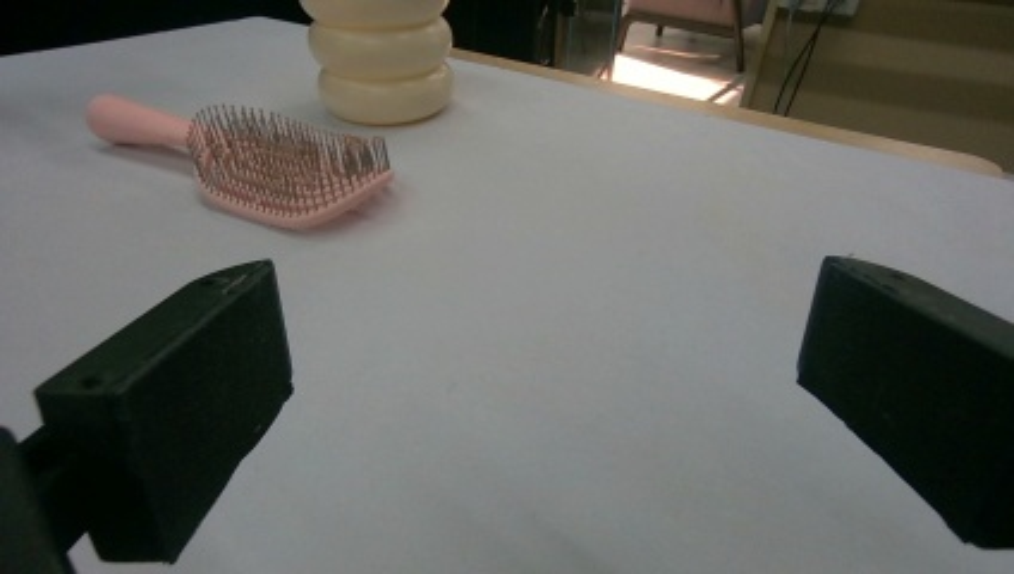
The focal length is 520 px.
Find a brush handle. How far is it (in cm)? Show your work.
Pixel: (125, 123)
Edges: (130, 143), (142, 107)
Span in pixels = √((142 − 130)² + (143 − 107)²) = 38 px
Actual span ≈ 2.5 cm
Distance = focal length × actual span ÷ span in pixels = 520 × 2.5 ÷ 38 = 34.2 cm
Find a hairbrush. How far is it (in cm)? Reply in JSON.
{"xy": [285, 173], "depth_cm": 28.2}
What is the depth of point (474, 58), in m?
0.570
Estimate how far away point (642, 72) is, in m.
3.017
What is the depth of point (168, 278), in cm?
23.3
